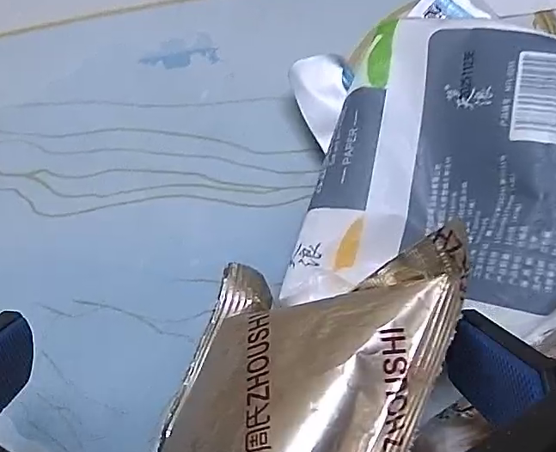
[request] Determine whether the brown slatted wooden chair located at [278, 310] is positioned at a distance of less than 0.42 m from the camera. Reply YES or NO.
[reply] I can't answer that: there isn't a brown slatted wooden chair in the photo.
[request] The grey-and-white paper pack located at [455, 176] — depth? A rough figure will do. Reply in plain English.
[reply] It's roughly 0.20 m from the lens.
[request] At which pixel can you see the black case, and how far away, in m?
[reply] There isn't a black case in this view.
[request] Find the distance between the spot at [347, 238] and the camera. A rough figure will do. Reply in plain English.
[reply] About 0.20 m from the camera.
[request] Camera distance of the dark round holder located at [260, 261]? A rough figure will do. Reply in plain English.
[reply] This image doesn't seem to have a dark round holder in it.
[request] Estimate the distance between the camera and the spot at [21, 395]. A rough figure will do. Reply in plain English.
[reply] The camera is 0.20 m from the spot at [21, 395].
